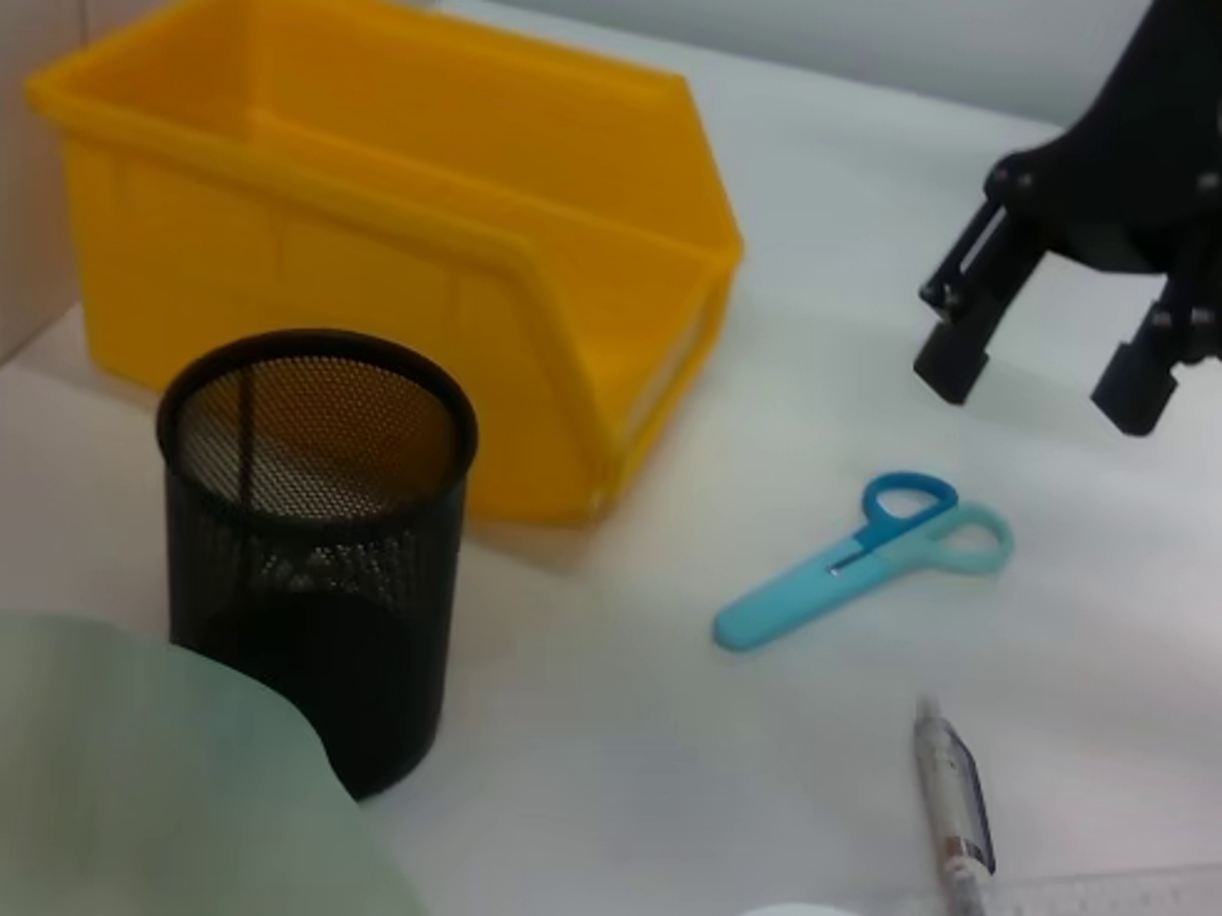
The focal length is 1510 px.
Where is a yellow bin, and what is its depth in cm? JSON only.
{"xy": [387, 255], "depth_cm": 47.0}
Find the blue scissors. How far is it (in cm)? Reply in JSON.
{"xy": [862, 561], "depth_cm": 50.7}
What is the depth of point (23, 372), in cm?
57.4
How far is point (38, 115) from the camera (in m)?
0.548
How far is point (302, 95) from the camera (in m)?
0.607
